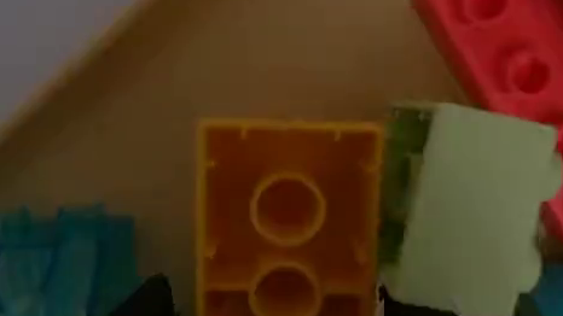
claw alignment to the red brick near x=528, y=68 (cm; positive means right and down) = (4.9, -4.2)
the pale green block near x=474, y=208 side relative to gripper (left/right) = right
forward reach from the fingertips to the red brick near x=528, y=68 (cm) = 1.9
shift to point the fingers at the orange-yellow brick near x=289, y=249 (cm; use signs: + is right and down) = (0.1, -1.8)
